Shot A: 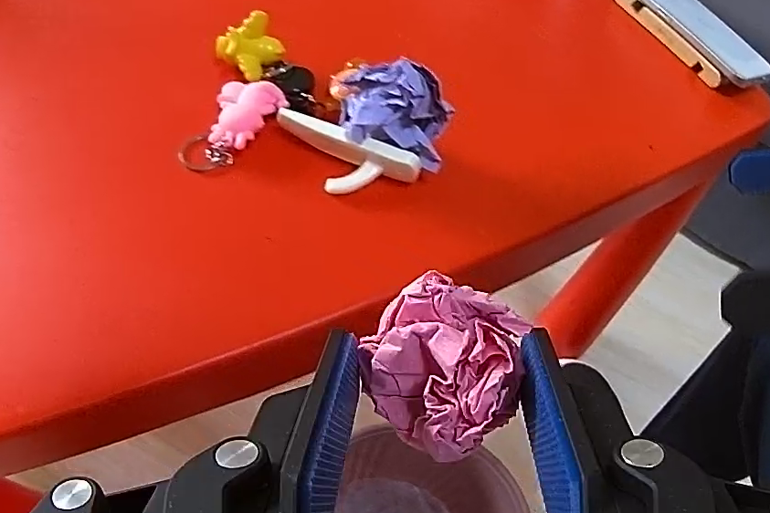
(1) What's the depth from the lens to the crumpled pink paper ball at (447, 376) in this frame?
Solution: Approx. 105mm
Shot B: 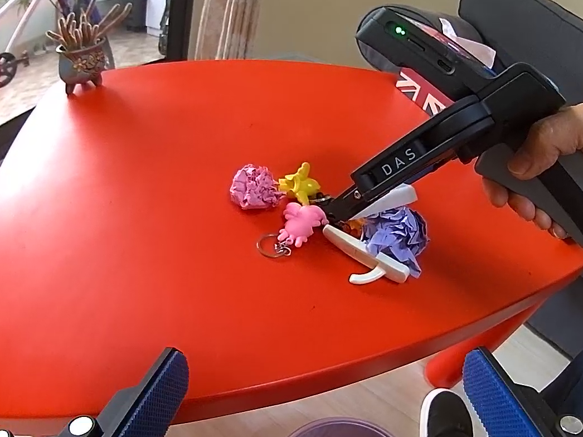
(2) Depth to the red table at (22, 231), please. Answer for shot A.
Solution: Approx. 204mm
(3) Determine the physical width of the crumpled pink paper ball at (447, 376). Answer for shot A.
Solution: Approx. 34mm
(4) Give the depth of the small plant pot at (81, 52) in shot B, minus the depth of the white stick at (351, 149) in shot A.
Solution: 45mm
